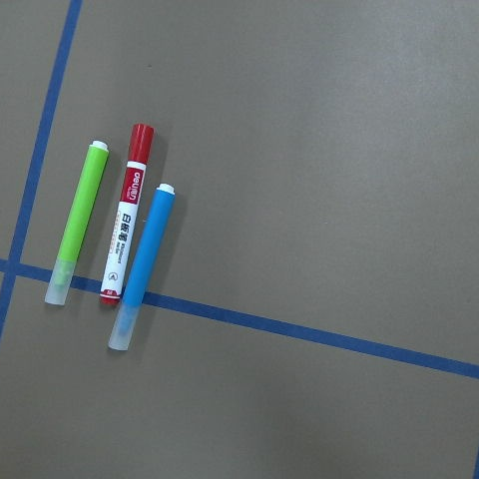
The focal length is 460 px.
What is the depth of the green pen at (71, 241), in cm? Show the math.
Real size ≈ 13.4 cm
Opposite edges: (53, 303), (101, 141)
Size in pixels = √((101 - 53)² + (303 - 141)²) = 169 px
Depth = focal length × real size / size in pixels = 460 × 13.4 / 169 = 36.5 cm
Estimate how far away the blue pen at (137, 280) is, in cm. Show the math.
Real size ≈ 13.3 cm
Opposite edges: (116, 349), (168, 185)
Size in pixels = √((168 - 116)² + (349 - 185)²) = 172 px
Depth = focal length × real size / size in pixels = 460 × 13.3 / 172 = 35.6 cm
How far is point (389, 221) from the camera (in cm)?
36.6
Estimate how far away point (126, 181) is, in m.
0.363
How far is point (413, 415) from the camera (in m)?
0.354
